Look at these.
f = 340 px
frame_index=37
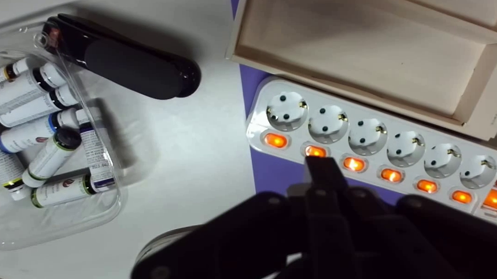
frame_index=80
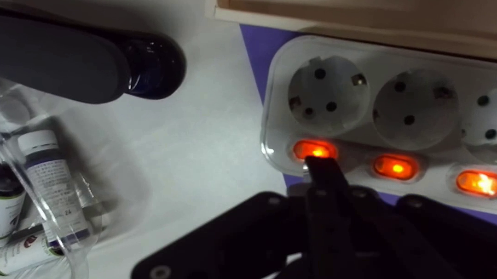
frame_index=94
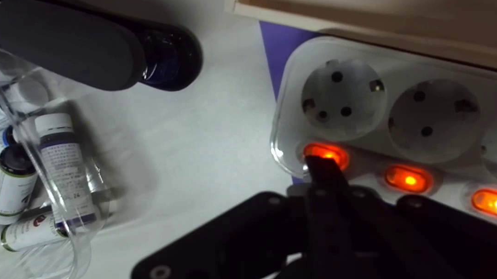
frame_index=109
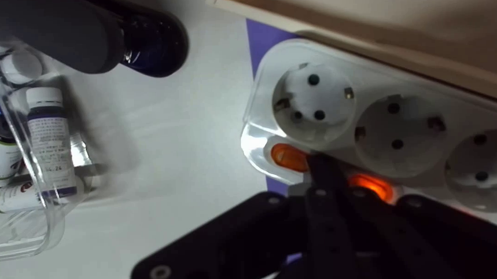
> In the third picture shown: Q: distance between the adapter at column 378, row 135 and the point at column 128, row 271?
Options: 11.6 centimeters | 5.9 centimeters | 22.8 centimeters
22.8 centimeters
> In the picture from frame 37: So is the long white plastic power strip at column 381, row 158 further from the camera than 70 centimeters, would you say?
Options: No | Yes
No
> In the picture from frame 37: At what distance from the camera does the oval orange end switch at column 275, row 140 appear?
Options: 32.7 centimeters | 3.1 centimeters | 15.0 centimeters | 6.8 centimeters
32.7 centimeters
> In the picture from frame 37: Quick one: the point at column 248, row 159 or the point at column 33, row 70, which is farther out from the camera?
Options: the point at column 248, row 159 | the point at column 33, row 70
the point at column 248, row 159
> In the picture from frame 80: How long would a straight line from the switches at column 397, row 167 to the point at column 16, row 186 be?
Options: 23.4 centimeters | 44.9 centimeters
23.4 centimeters
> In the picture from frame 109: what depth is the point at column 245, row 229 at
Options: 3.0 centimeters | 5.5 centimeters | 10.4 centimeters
10.4 centimeters
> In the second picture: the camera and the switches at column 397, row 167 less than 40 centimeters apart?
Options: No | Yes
Yes
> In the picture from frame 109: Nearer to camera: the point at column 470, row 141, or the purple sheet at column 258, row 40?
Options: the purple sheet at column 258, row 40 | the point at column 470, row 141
the point at column 470, row 141
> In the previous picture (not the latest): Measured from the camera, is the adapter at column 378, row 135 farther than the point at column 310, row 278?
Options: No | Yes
Yes
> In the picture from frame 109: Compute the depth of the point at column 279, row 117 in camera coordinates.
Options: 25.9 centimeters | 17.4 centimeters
17.4 centimeters
